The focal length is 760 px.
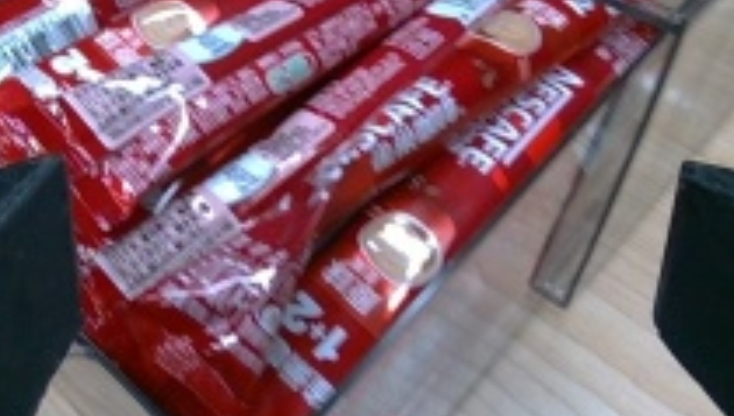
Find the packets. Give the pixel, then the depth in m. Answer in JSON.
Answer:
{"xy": [298, 145], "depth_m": 0.154}

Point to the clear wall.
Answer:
(616,155)

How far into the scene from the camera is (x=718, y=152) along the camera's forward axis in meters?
0.297

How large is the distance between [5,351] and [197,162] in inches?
3.13

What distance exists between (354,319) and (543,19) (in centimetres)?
8.0

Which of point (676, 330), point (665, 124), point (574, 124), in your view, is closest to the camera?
point (676, 330)

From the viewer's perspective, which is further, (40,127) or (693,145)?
(693,145)

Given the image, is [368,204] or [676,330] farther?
[368,204]

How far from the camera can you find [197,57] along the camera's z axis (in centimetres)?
14.7

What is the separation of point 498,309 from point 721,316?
104 mm

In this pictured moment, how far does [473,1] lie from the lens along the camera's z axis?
183 mm

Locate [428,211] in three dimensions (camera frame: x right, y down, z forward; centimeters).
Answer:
(1.2, 0.1, 15.0)

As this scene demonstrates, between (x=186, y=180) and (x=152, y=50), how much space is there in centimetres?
3.0

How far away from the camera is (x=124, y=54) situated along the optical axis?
0.154 m

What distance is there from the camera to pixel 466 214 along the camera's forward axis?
0.502 feet

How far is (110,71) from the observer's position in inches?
5.85

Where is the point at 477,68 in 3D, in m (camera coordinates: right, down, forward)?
(0.022, -0.029, 0.156)

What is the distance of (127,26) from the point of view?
16.1cm

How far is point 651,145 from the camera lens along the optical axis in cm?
20.6
